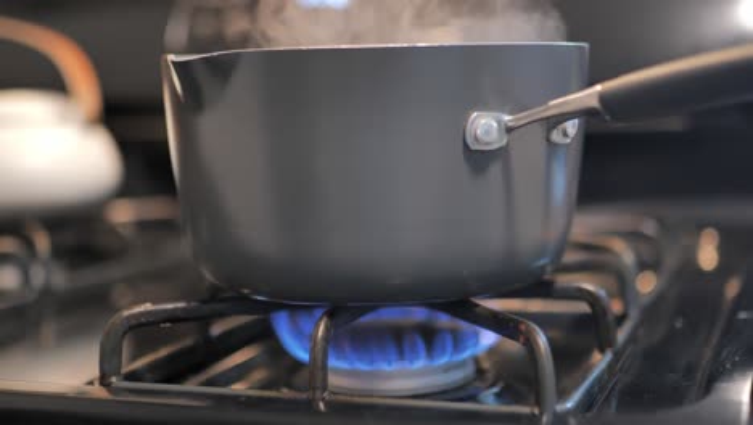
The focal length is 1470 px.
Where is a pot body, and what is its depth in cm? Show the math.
Position in the image: (372, 169)
Edges: (172, 163), (578, 173)
Size in the image = √((578 - 172)² + (173 - 163)²) = 406 px
Physical size ≈ 17.5 cm
Depth = focal length × physical size / size in the image = 1470 × 17.5 / 406 = 63.4 cm
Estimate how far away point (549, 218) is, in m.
0.666
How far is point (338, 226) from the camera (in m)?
0.634
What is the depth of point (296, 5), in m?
0.710
